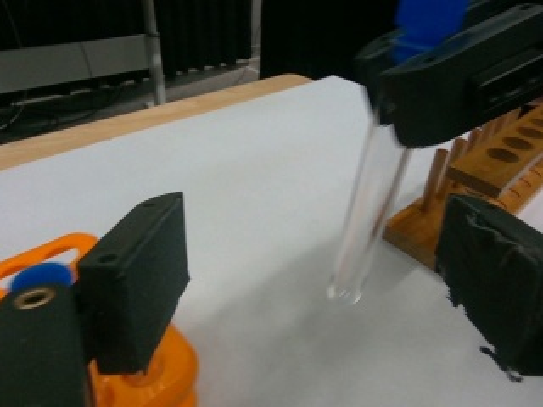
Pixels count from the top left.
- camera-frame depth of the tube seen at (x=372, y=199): 0.124 m
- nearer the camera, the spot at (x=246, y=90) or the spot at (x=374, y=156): the spot at (x=374, y=156)
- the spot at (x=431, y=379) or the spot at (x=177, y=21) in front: the spot at (x=431, y=379)
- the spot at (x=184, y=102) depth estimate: 0.562 m
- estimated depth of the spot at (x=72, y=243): 0.215 m
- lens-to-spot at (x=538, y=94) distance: 0.097 m
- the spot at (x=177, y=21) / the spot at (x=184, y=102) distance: 1.929 m
